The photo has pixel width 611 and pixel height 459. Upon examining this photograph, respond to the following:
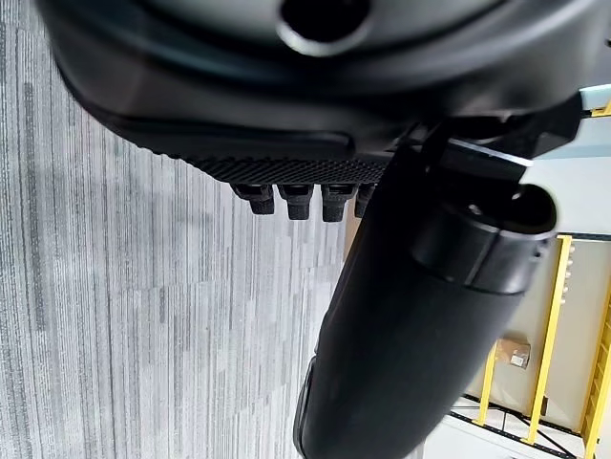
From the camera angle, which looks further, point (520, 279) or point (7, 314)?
point (7, 314)

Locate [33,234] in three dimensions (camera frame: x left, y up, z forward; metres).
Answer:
(0.484, 0.014, 0.487)

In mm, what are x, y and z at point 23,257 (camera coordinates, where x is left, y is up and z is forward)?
(494, -25, 479)

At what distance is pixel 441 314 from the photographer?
0.234ft

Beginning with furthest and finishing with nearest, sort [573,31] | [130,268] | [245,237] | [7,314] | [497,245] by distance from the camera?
[245,237]
[130,268]
[7,314]
[497,245]
[573,31]

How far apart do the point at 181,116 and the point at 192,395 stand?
95.2cm

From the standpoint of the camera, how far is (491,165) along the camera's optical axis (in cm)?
6.6

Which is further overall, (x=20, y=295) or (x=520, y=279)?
(x=20, y=295)

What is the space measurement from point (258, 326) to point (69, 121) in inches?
29.53

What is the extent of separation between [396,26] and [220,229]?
82.7 cm

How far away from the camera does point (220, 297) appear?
2.799 ft

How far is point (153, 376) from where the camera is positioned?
28.05 inches

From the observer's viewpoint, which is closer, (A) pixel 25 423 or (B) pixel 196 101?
(B) pixel 196 101

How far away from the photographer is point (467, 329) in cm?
7.2

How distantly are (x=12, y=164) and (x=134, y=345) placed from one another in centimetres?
42.0

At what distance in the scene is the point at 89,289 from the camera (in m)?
0.57

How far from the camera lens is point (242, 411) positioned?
100.7 cm

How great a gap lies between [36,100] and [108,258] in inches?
11.57

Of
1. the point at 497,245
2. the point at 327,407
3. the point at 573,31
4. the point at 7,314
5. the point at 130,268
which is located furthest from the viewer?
the point at 130,268

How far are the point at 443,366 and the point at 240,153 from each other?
7.5 cm

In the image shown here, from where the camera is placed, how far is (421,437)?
9.1 cm

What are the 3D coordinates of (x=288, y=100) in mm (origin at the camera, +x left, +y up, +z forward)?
(6, 25, 52)

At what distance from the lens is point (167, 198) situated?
0.68m
